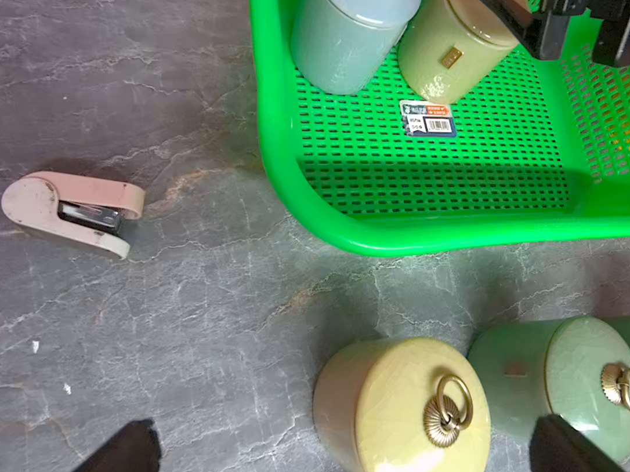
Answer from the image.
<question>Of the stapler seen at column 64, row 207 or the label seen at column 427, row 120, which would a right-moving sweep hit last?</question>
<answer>the label</answer>
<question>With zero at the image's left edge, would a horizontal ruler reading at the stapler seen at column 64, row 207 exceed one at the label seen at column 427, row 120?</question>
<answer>no</answer>
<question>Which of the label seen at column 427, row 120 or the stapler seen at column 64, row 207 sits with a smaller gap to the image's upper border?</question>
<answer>the label</answer>
